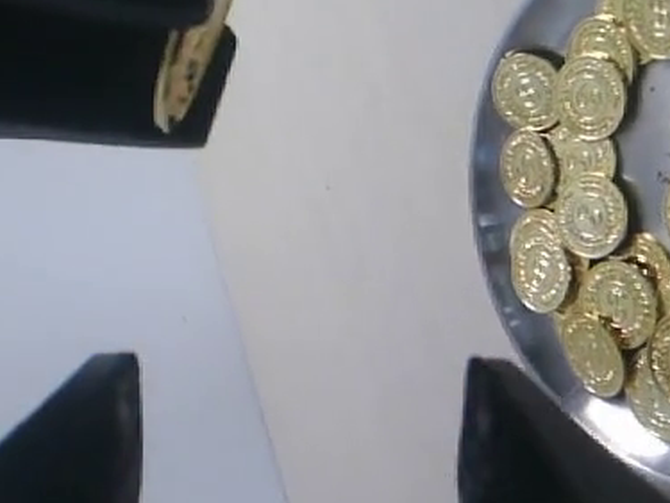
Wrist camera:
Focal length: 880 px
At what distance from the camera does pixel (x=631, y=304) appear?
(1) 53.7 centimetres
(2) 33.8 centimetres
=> 2
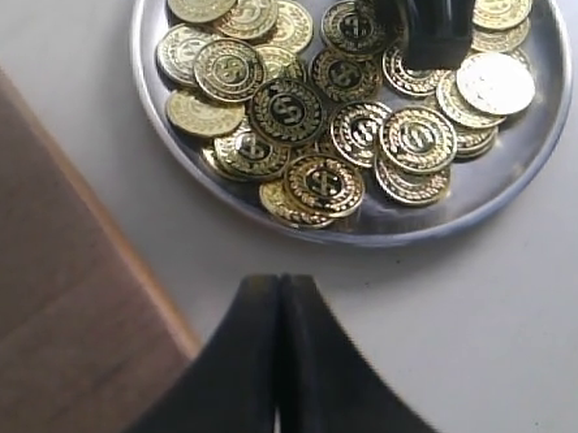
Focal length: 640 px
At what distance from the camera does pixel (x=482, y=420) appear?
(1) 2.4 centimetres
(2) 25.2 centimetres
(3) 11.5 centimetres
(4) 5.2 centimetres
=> 2
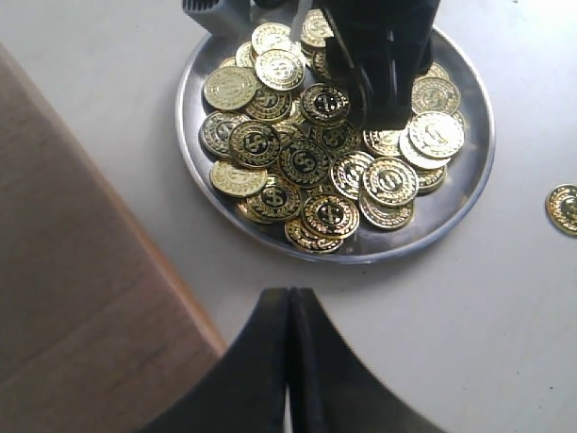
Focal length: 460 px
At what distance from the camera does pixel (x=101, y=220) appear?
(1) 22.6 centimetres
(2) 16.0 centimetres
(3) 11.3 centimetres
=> 2
